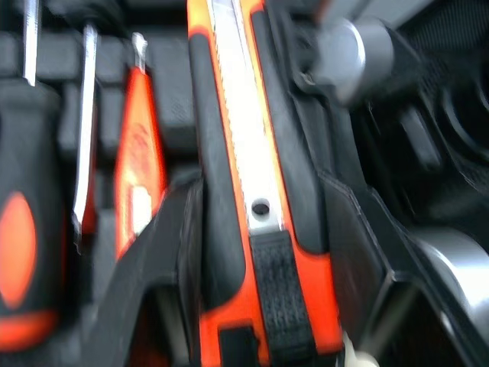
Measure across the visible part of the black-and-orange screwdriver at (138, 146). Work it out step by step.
Real size ≈ 1.5 cm
Edge pixels: (119, 146), (161, 147)
Size in pixels = sqrt((161 - 119)^2 + (147 - 146)^2) = 42 px
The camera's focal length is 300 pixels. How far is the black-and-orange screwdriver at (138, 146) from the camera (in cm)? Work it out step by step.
Distance = focal length * real size / size in pixels = 300 * 1.5 / 42 = 10.7 cm
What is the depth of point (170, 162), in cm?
12.1
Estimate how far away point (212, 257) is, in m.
0.084
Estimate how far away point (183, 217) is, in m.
0.071
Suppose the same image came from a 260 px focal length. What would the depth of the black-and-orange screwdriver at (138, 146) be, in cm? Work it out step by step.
Distance = focal length * real size / size in pixels = 260 * 1.5 / 42 = 9.3 cm
